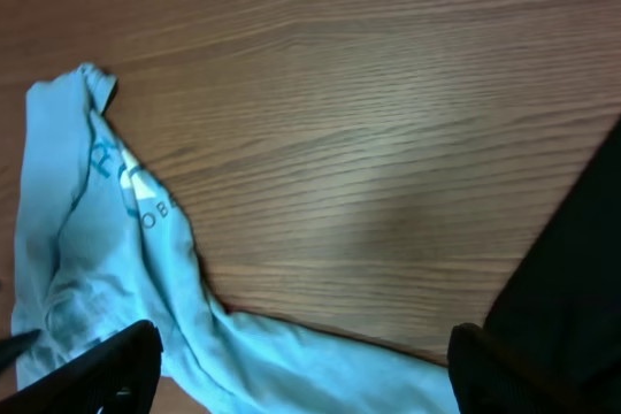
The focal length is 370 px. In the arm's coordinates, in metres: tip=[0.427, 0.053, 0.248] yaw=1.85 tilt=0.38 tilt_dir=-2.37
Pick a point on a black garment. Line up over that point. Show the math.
Black garment: pixel (581, 317)
Going straight down, the gripper lands at: (357, 218)
Gap right in the picture ≈ 0.185 m
Gap up in the picture ≈ -0.075 m
Picture right, in the arm's axes = (cos(yaw), sin(yaw)) = (cos(1.85), sin(1.85)) = (-0.276, 0.961)
Picture up, in the arm's axes = (-sin(yaw), cos(yaw)) = (-0.961, -0.276)
Move = gap right × picture right + gap up × picture up = 0.185 × (-0.276, 0.961) + (-0.075) × (-0.961, -0.276) = (0.021, 0.198) m
Target = tip + move = (0.427, 0.053) + (0.021, 0.198) = (0.448, 0.251) m
Distance to move = √(0.021² + 0.198²) = 0.199 m
Lined up already (within 0.02 m)? 0.199 ≥ 0.02, so no
